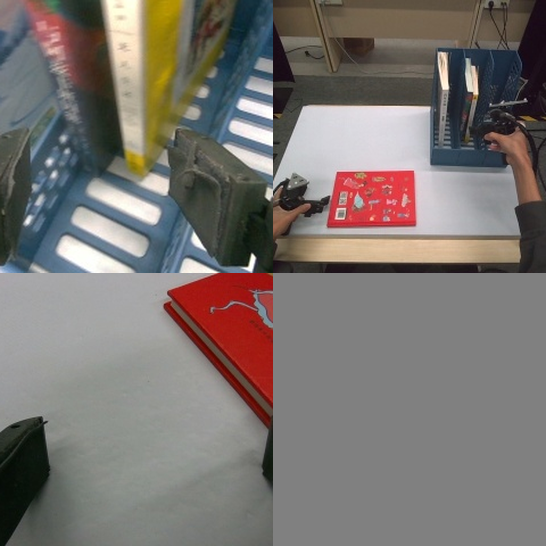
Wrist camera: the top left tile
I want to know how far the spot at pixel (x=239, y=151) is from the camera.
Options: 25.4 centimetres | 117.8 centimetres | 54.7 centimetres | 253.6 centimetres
25.4 centimetres
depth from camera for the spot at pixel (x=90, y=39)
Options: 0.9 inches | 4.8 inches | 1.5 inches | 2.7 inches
4.8 inches
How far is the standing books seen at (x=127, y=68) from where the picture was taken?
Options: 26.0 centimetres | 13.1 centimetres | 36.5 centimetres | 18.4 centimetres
13.1 centimetres
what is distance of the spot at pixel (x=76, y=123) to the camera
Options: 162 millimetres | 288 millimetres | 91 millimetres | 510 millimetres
162 millimetres
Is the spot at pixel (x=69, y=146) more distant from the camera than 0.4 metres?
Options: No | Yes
No
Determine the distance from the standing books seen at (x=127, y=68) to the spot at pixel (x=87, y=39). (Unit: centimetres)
2.2 centimetres
